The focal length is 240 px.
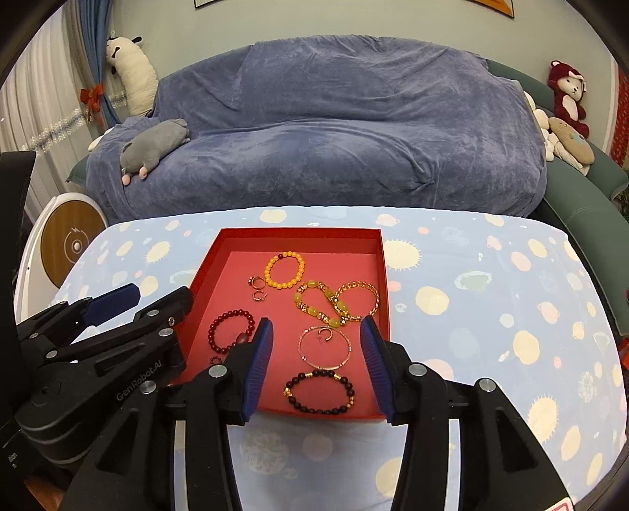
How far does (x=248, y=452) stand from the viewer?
189mm

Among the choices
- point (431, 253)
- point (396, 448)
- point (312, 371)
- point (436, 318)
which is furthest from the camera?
point (431, 253)

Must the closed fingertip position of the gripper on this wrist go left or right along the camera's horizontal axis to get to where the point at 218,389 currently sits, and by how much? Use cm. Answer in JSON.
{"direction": "left", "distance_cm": 3.4}

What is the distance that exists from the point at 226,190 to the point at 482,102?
1263 millimetres

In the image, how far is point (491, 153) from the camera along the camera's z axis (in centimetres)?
72.3

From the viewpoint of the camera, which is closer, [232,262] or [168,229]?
[232,262]

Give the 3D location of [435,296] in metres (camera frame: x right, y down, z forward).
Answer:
(0.162, 0.042, 0.300)

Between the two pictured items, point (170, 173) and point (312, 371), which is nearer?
point (312, 371)

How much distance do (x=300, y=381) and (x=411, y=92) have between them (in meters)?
1.26

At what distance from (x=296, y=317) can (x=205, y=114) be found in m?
1.40

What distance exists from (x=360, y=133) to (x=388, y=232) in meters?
0.63

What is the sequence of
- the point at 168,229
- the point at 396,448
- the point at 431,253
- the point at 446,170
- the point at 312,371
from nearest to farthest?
the point at 396,448 → the point at 312,371 → the point at 431,253 → the point at 168,229 → the point at 446,170

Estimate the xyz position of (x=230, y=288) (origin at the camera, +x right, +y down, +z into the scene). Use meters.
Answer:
(-0.124, 0.035, 0.339)

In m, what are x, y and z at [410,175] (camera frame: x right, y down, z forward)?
(0.335, -0.317, 0.780)

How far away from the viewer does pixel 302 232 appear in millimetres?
346

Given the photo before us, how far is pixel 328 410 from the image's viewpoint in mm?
216

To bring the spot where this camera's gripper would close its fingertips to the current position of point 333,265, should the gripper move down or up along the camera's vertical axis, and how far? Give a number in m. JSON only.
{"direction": "up", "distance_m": 0.035}

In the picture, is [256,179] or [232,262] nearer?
[232,262]

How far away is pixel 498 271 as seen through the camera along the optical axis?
0.31 m

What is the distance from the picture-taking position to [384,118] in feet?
3.14

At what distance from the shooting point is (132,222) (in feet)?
1.72

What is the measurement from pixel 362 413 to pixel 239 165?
0.87 metres

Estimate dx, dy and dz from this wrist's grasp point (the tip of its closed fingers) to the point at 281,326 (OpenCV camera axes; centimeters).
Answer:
(-4.3, 4.0, 16.3)

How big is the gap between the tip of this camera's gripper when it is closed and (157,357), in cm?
8.3

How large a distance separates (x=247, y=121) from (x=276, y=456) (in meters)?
1.34

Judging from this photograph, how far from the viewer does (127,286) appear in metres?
0.15

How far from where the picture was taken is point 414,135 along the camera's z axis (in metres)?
0.84
